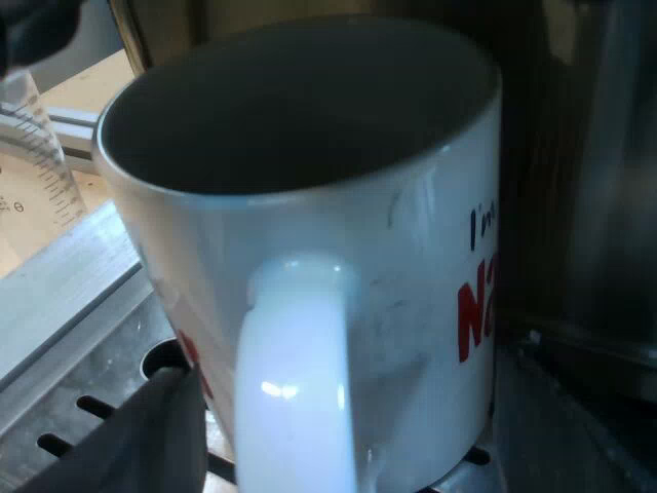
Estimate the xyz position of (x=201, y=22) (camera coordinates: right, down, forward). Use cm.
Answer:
(-3.9, -6.8, 18.3)

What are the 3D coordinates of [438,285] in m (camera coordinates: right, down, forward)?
(0.019, 0.005, 0.120)

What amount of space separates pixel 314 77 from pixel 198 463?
0.332 ft

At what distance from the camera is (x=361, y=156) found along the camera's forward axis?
0.174 meters

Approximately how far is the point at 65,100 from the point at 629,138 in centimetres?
49.9

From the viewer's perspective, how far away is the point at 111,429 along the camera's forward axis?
8.7 cm

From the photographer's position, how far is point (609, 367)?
17.9 cm

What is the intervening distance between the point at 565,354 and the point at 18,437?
0.534 ft

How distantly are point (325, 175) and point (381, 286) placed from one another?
0.074 meters

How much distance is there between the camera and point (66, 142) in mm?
422

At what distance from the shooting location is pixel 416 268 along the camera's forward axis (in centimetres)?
11.4

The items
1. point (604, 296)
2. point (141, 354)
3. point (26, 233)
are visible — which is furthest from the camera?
point (26, 233)

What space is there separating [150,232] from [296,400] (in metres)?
0.044

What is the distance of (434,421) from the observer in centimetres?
14.4

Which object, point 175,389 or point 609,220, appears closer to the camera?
point 175,389

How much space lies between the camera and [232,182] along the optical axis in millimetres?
171

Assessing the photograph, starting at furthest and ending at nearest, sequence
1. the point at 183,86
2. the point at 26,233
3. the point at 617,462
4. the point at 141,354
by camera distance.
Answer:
the point at 26,233, the point at 141,354, the point at 183,86, the point at 617,462

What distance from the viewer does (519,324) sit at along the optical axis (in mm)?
194

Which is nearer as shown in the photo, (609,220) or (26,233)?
(609,220)

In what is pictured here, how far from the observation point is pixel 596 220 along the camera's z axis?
16.3 cm

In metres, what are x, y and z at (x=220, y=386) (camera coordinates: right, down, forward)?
(-0.026, 0.028, 0.137)

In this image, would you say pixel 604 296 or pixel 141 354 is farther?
pixel 141 354

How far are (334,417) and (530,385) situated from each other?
4.0 cm
